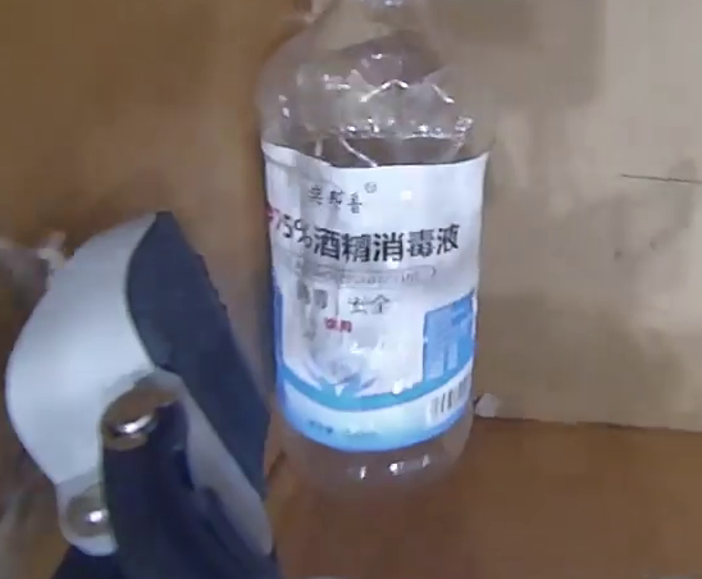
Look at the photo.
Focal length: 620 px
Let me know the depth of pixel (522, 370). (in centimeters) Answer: Approximately 26.0 centimeters.
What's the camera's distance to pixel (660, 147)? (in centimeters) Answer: Approximately 21.3 centimeters.
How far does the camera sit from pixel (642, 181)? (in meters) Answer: Approximately 0.220 meters.
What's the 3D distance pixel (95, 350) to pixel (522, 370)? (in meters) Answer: Approximately 0.196 meters.
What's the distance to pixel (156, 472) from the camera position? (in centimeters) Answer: Approximately 8.6 centimeters.
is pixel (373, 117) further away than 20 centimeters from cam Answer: No.
